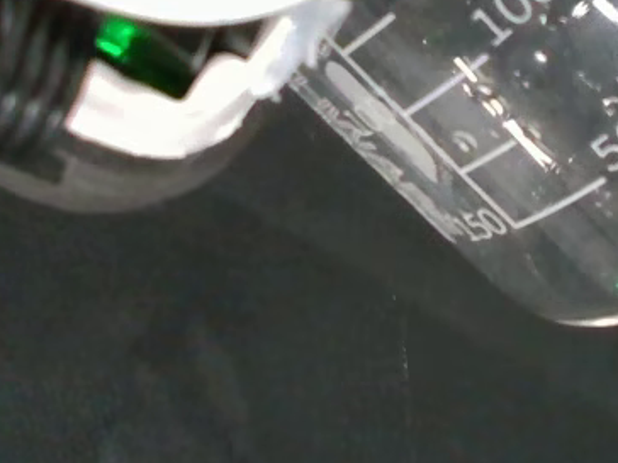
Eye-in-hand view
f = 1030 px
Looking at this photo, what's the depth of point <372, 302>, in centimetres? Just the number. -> 29.8
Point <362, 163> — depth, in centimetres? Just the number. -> 29.7
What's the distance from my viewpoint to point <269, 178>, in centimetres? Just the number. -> 28.7
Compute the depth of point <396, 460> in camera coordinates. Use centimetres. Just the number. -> 30.0
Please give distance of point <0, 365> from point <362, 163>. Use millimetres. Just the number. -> 112
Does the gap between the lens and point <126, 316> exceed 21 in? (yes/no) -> no
